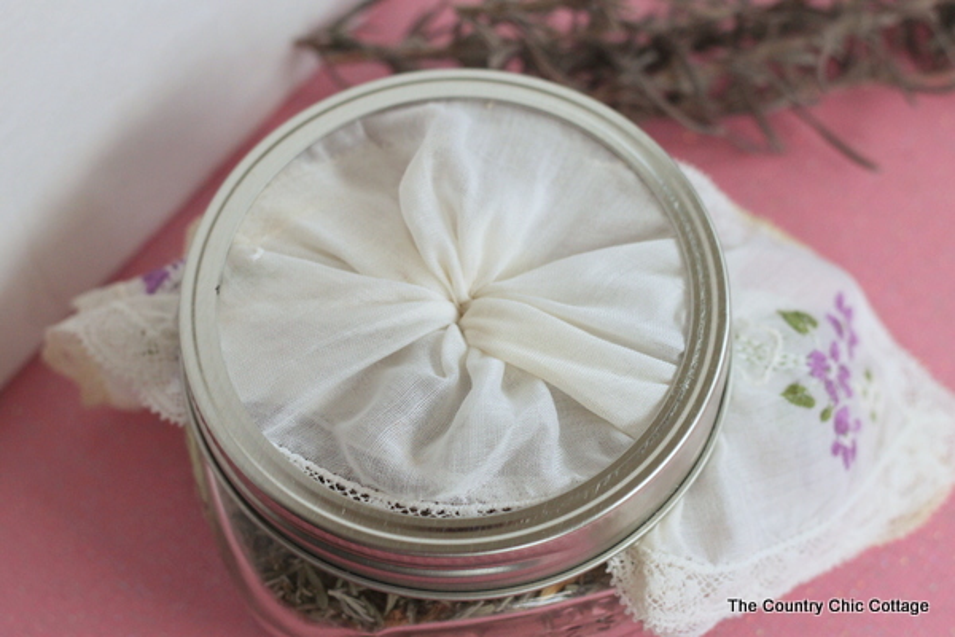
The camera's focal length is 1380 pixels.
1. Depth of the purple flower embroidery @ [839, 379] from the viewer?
It's roughly 250 mm from the lens.
